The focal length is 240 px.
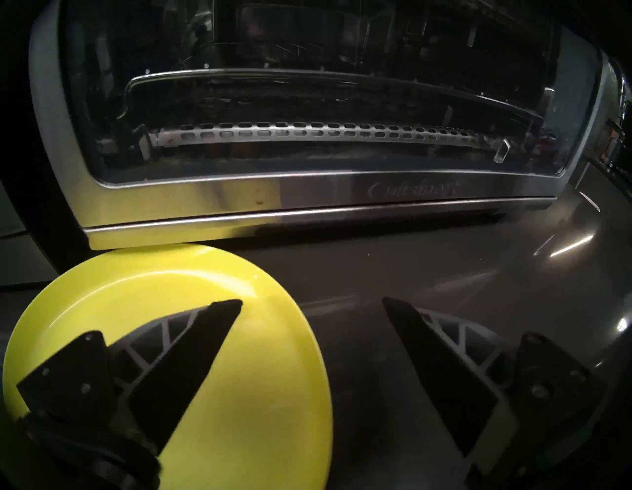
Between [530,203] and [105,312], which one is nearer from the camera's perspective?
[105,312]

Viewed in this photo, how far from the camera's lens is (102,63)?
72 mm

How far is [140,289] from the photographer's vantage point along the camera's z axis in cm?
14.0

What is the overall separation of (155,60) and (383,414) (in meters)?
0.202

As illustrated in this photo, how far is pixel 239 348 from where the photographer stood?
0.128 metres

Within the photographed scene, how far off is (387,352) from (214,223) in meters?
0.125

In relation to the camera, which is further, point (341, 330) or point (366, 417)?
point (341, 330)

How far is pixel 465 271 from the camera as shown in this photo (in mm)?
188

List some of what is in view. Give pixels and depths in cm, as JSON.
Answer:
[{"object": "plate", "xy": [257, 388], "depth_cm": 11.6}, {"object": "bare counter", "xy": [444, 266], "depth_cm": 18.9}]

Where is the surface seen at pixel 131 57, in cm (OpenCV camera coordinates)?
(-7.4, -7.4, 7.8)

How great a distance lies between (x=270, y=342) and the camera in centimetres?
13.0

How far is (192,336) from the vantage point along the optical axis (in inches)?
3.23

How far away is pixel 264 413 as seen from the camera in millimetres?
109

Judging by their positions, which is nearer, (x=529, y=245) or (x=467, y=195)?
(x=467, y=195)

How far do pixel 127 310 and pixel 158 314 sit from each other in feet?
0.068

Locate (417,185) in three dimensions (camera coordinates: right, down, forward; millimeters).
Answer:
(62, -32, 138)

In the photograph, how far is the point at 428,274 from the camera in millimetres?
182

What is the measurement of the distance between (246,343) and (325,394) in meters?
0.052
